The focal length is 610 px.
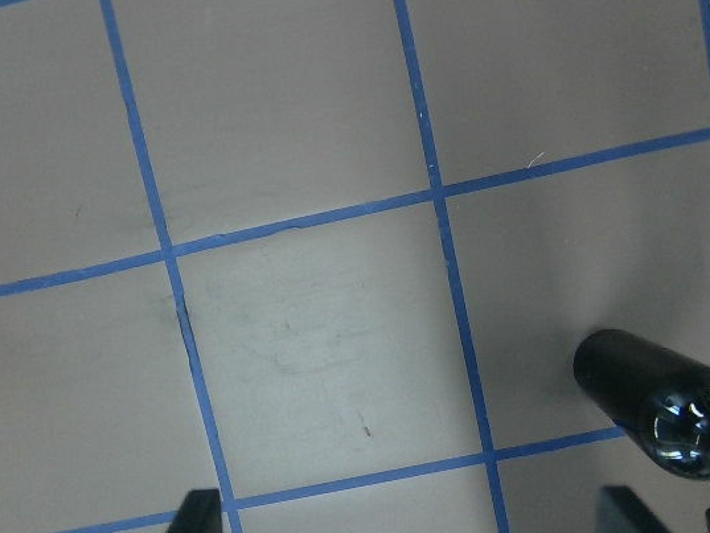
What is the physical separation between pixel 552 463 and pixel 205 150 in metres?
0.410

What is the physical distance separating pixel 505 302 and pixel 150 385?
0.325 meters

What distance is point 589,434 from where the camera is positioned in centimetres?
53.6

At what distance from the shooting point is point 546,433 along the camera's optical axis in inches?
21.18

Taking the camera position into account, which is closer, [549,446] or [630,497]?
[630,497]

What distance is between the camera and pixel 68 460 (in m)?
0.562

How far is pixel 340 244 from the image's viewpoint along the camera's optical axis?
53.0 cm

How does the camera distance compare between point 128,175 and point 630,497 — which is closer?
point 630,497

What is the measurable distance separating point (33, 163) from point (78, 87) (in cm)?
7.7

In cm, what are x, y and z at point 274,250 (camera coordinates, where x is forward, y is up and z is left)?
(53.4, 1.4, 7.0)

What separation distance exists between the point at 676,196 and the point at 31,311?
57.0 cm

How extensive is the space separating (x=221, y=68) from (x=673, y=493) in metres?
0.543

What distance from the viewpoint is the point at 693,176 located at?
51.0 cm

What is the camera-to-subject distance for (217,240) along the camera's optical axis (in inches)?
21.07

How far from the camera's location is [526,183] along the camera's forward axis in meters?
0.517

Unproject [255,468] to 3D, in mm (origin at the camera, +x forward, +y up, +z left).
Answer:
(554, -184, 90)

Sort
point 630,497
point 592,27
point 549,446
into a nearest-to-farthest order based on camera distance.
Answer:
point 630,497, point 592,27, point 549,446

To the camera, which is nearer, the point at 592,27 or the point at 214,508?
the point at 214,508

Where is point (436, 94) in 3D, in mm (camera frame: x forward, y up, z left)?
(514, 144, -69)

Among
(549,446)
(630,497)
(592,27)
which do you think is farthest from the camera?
(549,446)

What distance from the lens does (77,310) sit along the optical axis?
547mm

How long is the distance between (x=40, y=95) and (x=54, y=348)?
0.222 meters

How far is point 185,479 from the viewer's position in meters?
0.558
